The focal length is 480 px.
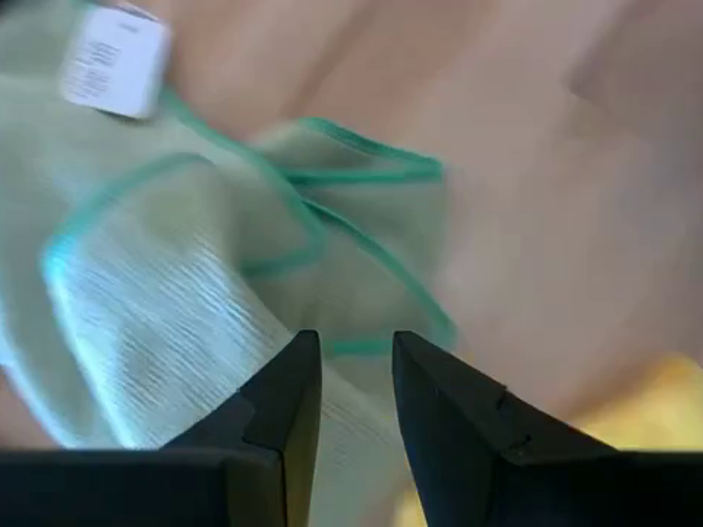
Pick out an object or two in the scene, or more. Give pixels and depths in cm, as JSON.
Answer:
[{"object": "pale green towel", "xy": [135, 278], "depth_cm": 14.0}]

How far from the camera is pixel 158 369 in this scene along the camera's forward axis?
0.142 meters

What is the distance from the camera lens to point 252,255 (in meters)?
0.179

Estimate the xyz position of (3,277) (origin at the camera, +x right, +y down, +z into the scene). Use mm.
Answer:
(-126, 5, 161)

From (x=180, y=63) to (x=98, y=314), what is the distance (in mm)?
133

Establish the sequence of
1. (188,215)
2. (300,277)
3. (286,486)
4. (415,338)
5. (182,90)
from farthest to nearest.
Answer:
(182,90)
(300,277)
(188,215)
(415,338)
(286,486)

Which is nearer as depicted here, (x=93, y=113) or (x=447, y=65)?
(x=93, y=113)

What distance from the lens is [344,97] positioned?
0.730ft

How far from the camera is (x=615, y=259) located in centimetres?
23.1

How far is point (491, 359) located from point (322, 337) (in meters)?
0.089

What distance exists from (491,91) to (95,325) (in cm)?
19.5

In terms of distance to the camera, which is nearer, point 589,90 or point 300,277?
point 300,277

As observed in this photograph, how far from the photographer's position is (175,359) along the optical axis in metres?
0.142

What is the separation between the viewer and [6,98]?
184 mm

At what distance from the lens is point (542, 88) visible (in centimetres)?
22.9

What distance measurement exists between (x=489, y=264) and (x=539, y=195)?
40 millimetres

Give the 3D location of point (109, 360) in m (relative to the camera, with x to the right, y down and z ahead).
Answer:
(-0.077, 0.031, 0.143)

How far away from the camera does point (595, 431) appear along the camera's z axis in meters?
0.211
